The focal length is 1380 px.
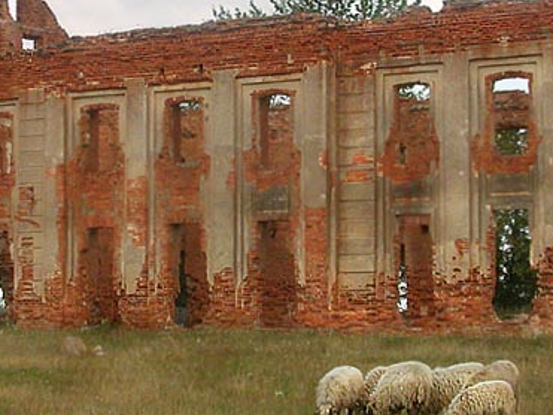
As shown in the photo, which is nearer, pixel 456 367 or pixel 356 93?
pixel 456 367

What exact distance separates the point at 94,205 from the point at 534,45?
10.3 meters

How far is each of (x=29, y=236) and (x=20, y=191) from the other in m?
1.07

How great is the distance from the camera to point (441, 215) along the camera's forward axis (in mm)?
27785

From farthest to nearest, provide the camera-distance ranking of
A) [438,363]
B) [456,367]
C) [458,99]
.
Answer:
[458,99]
[438,363]
[456,367]

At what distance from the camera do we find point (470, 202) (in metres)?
27.6

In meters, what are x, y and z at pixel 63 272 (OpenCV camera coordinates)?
(-4.78, 1.45, 30.93)

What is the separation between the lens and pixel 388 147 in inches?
1117

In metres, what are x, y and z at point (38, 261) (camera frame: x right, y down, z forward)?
(-5.40, 1.23, 31.24)

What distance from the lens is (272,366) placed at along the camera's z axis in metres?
23.1

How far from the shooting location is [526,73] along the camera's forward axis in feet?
90.2

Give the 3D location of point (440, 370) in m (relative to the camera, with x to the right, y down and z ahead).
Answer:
(2.15, 2.14, 18.22)

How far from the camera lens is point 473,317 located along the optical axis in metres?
27.4

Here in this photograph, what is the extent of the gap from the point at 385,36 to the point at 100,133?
7.70m

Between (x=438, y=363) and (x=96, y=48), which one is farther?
(x=96, y=48)

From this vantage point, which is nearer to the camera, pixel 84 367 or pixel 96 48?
pixel 84 367

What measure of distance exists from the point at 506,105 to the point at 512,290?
6.03m

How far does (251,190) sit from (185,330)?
327 centimetres

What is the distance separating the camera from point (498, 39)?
2775 centimetres

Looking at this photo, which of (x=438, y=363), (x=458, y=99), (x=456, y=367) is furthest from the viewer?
(x=458, y=99)

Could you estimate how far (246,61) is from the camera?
1168 inches

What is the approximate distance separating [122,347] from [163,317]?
2.94 meters

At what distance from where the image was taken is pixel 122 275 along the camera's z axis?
3036 centimetres
